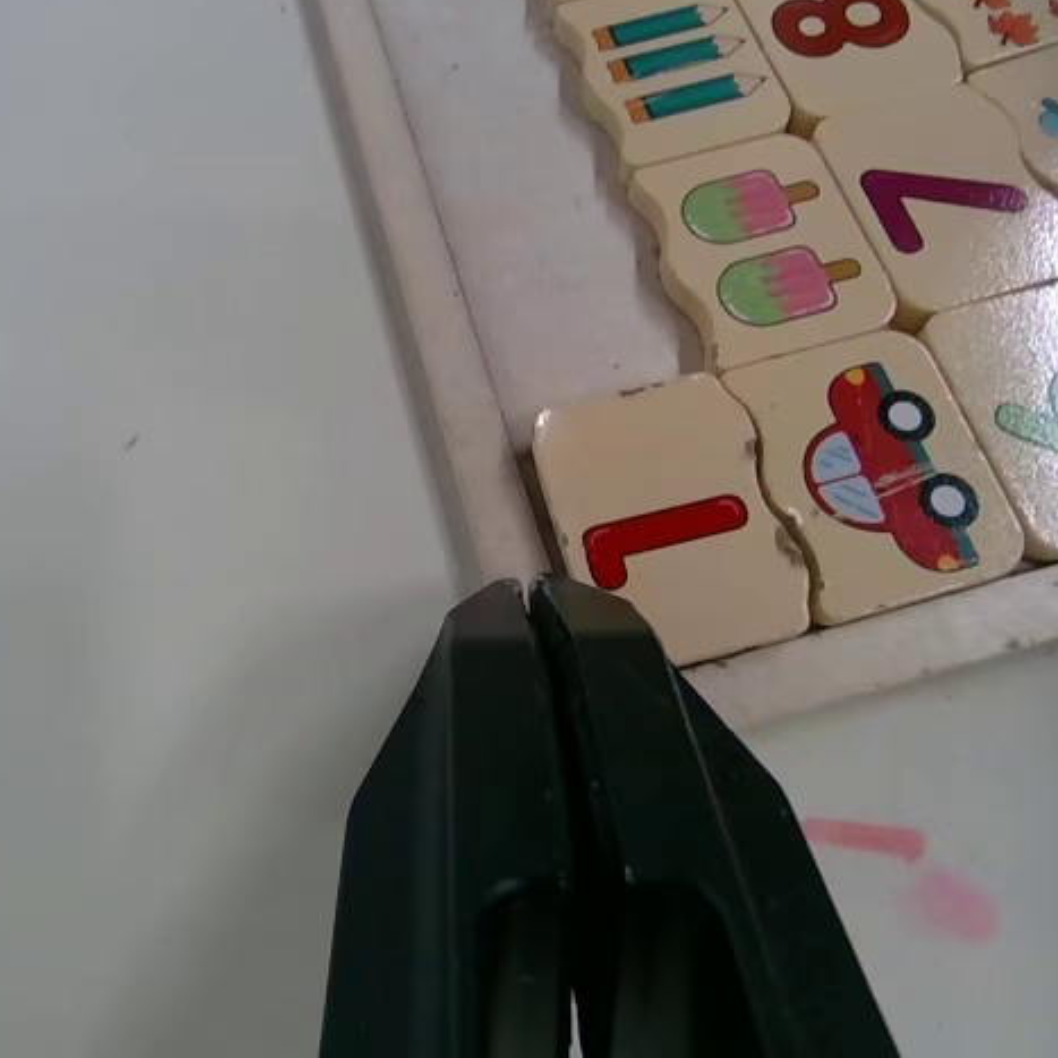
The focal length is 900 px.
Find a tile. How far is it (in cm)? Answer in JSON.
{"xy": [889, 497], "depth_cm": 11.1}
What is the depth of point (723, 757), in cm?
7.0
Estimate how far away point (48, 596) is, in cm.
11.6
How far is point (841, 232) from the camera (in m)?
0.126
